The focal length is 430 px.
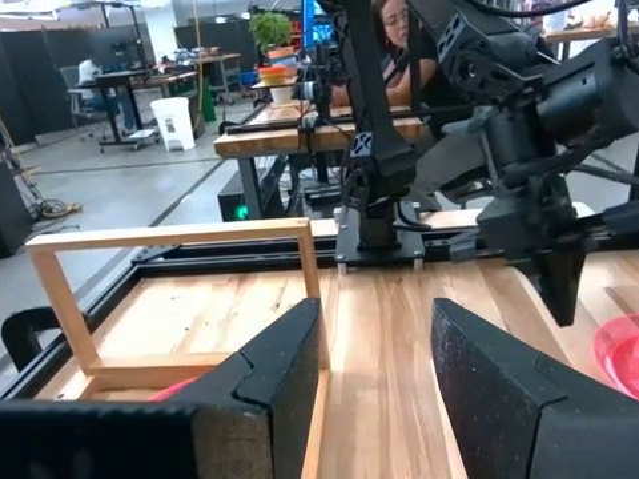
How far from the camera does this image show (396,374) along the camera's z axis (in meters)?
0.42

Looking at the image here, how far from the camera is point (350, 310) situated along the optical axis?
1.747 ft

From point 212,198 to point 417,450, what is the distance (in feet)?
11.28

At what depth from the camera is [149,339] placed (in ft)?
1.74

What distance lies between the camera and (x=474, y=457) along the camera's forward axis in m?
0.08

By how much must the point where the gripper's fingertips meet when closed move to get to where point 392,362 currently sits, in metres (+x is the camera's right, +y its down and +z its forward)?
(0.059, 0.106, 0.330)

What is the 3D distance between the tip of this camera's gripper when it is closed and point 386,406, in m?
0.31

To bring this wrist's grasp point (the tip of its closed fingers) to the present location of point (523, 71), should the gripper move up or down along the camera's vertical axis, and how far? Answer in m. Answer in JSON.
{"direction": "up", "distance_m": 0.168}

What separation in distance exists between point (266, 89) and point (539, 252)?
1.94 metres

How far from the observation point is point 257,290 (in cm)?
60.3

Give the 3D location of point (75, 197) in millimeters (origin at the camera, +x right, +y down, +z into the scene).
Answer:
(-2252, -387, 4090)

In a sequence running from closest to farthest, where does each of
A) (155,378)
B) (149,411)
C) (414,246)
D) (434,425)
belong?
(149,411)
(434,425)
(155,378)
(414,246)

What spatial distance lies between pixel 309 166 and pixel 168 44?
12.197ft

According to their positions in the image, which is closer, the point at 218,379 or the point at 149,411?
the point at 149,411

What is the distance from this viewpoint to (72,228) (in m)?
3.35

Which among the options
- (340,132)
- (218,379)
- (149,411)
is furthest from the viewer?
(340,132)

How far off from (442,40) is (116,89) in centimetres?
598.9

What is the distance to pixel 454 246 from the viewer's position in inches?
17.33

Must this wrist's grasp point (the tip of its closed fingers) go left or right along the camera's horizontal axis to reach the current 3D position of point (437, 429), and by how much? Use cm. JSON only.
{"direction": "right", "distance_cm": 8.4}

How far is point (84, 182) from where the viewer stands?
14.961 ft

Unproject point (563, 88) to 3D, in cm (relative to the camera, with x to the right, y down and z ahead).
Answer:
(19.5, -12.1, 33.3)

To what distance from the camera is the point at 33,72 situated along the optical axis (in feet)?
17.65

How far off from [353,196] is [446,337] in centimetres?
52.0

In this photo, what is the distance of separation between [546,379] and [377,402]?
35.5 cm

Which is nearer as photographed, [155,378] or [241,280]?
[155,378]

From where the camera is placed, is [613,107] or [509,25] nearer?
[613,107]

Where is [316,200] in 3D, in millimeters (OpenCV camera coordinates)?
(-17, -233, 2580)
